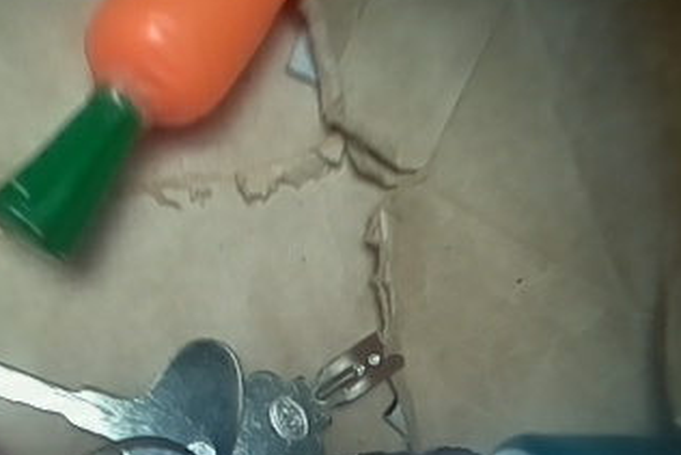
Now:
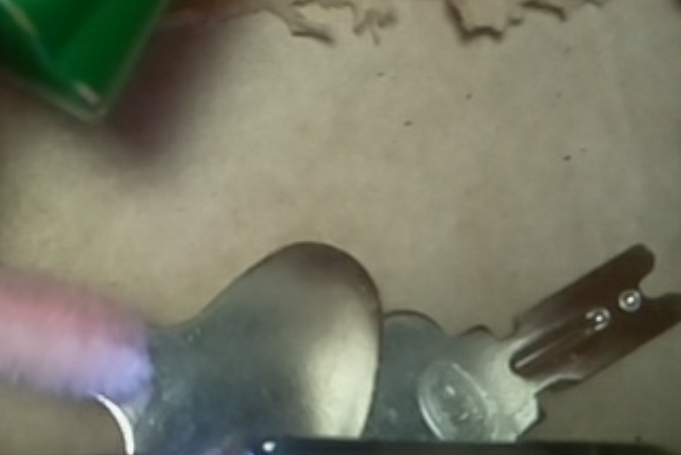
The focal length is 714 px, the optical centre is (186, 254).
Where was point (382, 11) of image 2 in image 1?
[203, 190]
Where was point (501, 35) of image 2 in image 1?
[266, 198]
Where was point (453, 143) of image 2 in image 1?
[243, 255]
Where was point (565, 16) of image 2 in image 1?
[298, 186]
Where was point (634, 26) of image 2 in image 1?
[335, 188]
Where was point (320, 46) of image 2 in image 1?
[173, 209]
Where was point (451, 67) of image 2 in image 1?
[241, 216]
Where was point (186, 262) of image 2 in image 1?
[110, 325]
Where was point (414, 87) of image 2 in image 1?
[222, 227]
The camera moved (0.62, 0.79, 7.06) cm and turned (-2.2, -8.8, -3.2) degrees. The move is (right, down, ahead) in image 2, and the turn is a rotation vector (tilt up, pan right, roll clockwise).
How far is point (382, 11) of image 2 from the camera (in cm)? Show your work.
Match in image 1: (203, 190)
Lens distortion: small
Corrected for the turn = (203, 190) rotated by (2.2, 8.8, 3.2) degrees = (319, 165)
Shift in y = 165 - 11 = 154 px
Pixels from centre = 165 - 254 = -89 px
Depth = (focal length * move down - pixels from centre * move ahead) / shift = (714 * 0.79 - (-89) * 7.06) / 154 = (564.06 - (-628.34)) / 154 = 1192.4 / 154 = 7.7 cm
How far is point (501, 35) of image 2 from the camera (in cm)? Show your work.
Match in image 1: (266, 198)
Lens distortion: small
Corrected for the turn = (266, 198) rotated by (2.2, 8.8, 3.2) degrees = (384, 176)
Shift in y = 176 - 35 = 141 px
Pixels from centre = 176 - 254 = -78 px
Depth = (focal length * move down - pixels from centre * move ahead) / shift = (714 * 0.79 - (-78) * 7.06) / 141 = (564.06 - (-550.68)) / 141 = 1114.74 / 141 = 7.9 cm
